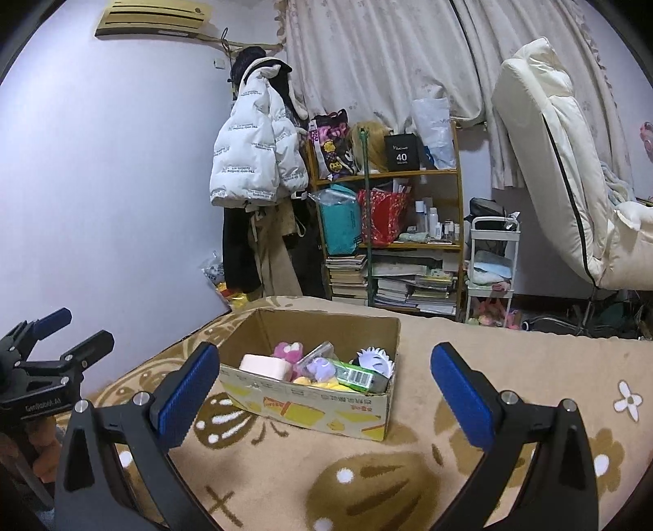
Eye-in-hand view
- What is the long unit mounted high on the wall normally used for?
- Cooling or heating the room
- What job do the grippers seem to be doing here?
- They seem to be sorting or handling small items in a cardboard box on a bed.
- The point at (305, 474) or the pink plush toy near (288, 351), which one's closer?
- That's the point at (305, 474).
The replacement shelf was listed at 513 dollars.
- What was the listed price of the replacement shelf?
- 513 dollars
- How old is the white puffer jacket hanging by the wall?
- I can't tell the jacket's age from the photo.
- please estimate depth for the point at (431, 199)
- Depth: 107.5cm.
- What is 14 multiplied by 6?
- 84
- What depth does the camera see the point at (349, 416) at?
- Close to 25.7cm.
